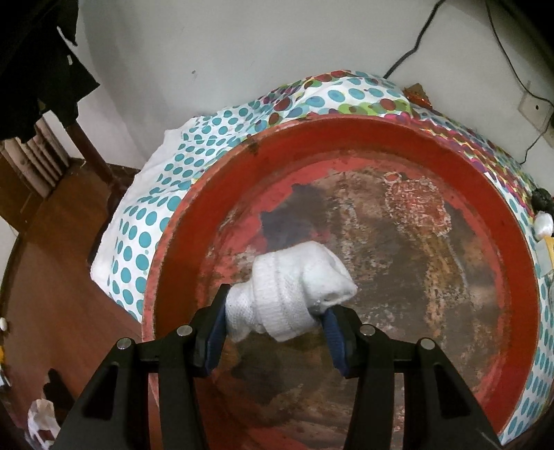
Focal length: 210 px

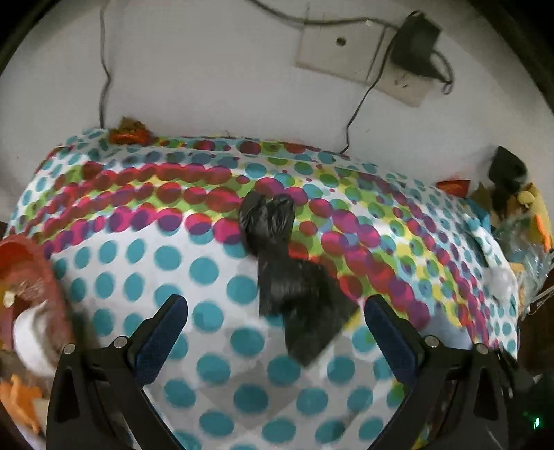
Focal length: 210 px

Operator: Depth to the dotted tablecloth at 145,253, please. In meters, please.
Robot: 0.162
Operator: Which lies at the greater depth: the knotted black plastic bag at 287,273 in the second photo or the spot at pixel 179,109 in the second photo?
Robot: spot at pixel 179,109 in the second photo
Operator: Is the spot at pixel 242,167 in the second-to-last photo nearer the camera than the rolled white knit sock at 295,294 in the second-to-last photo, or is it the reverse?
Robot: rolled white knit sock at 295,294 in the second-to-last photo
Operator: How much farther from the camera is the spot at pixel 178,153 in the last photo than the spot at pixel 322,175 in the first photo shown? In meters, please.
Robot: 0.059
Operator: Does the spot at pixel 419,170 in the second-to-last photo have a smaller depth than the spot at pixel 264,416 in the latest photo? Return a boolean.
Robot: false
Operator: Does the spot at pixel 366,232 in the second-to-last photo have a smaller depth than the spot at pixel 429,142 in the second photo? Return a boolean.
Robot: true
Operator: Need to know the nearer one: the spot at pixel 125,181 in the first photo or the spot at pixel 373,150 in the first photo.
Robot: spot at pixel 373,150 in the first photo
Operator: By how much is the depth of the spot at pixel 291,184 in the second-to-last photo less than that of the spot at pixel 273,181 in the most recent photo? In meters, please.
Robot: 0.057
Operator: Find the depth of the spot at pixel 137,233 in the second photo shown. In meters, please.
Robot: 0.170
